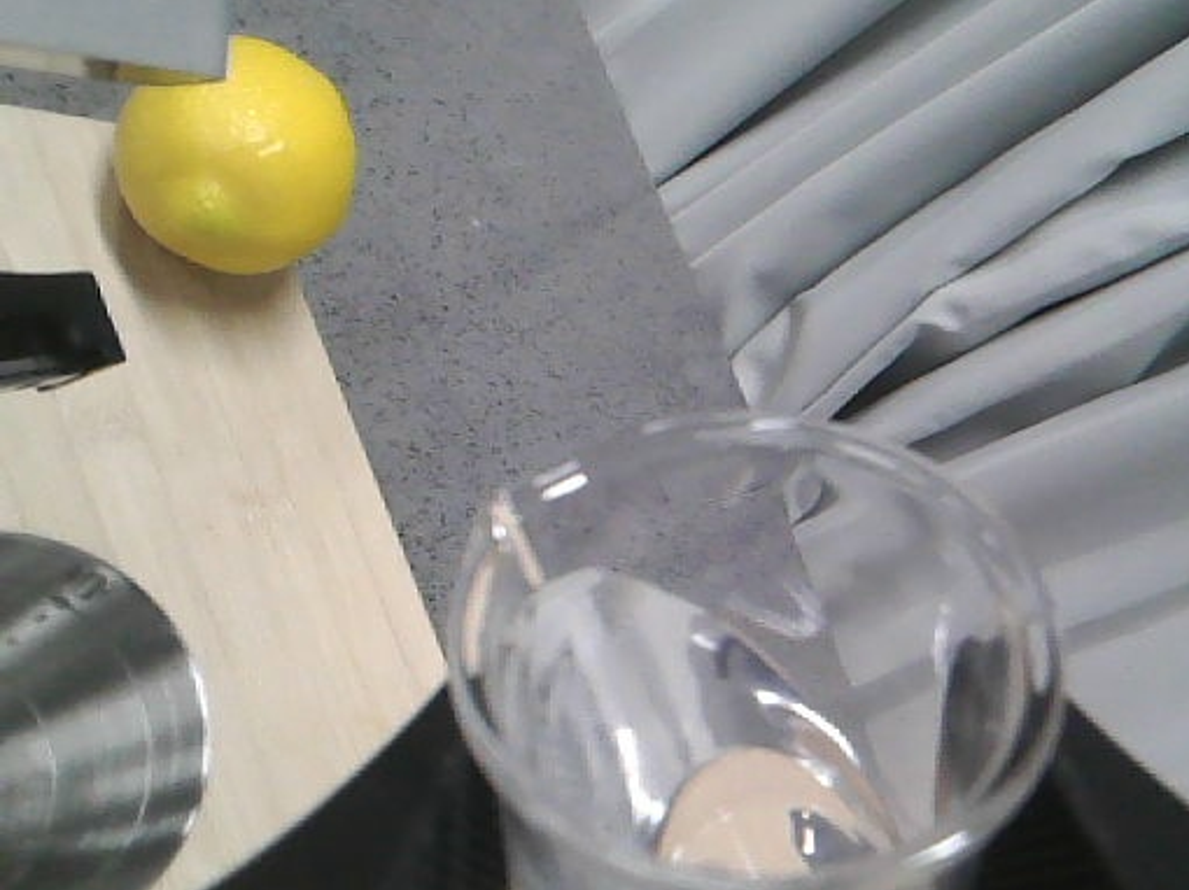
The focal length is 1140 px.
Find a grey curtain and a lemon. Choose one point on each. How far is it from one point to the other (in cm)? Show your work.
Grey curtain: pixel (1050, 161), depth: about 59.5 cm
Lemon: pixel (236, 152), depth: about 31.5 cm
Offset in the image plane: about 30.2 cm
Depth offset = 59.5 - 31.5 = 28.0 cm
Straight-line distance = sqrt(offset in the image plane^2 + depth offset^2) = sqrt(30.2^2 + 28.0^2) = 41.2 cm
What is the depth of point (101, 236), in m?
0.34
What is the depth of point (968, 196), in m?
0.63
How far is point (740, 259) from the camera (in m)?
0.69
